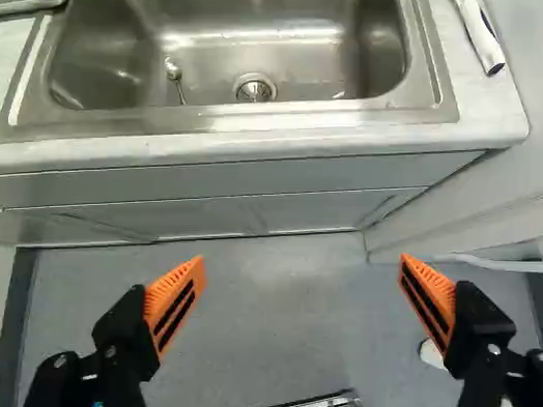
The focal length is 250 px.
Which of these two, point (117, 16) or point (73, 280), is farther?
point (73, 280)

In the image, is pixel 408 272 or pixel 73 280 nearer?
pixel 408 272

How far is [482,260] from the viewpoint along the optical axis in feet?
1.44

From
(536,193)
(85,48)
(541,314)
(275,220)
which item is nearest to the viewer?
(536,193)

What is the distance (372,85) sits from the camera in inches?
19.16

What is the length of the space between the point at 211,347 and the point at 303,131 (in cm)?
107.1

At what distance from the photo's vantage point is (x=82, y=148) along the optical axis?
353 millimetres

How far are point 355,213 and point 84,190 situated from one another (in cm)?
64.1

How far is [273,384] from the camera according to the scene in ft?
3.33

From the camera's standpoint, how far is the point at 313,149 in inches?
12.88

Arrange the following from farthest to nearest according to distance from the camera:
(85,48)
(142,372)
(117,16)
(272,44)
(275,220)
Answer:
(275,220), (272,44), (117,16), (85,48), (142,372)

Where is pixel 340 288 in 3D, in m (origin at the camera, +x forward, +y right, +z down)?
(1.091, 0.314, 0.386)

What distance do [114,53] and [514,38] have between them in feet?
2.20

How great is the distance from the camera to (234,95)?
2.010 feet

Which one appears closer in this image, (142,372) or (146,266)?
(142,372)

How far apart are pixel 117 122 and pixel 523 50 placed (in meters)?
0.56

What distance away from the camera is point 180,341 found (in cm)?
109.5

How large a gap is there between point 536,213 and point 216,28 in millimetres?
755

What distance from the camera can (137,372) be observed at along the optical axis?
0.12 metres

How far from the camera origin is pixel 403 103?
1.049ft

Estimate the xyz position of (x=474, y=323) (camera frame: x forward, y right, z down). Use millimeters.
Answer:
(97, 88, 52)

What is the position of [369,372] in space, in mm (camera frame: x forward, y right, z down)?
(990, 411, 710)
